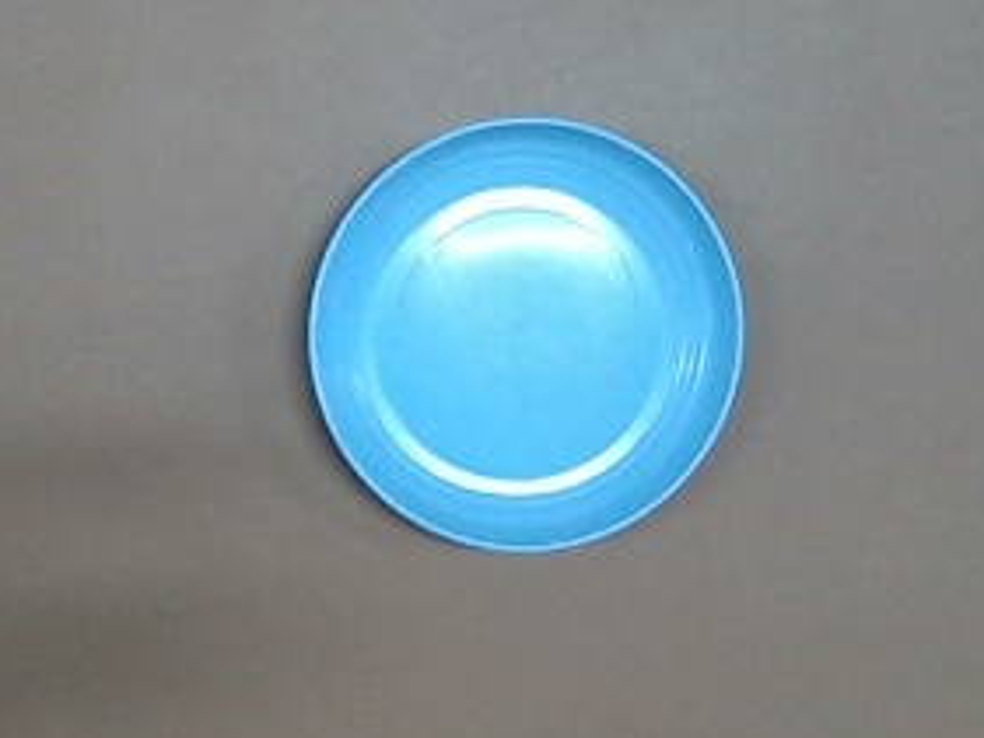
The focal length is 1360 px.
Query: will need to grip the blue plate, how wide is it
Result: Roughly 19.6 centimeters
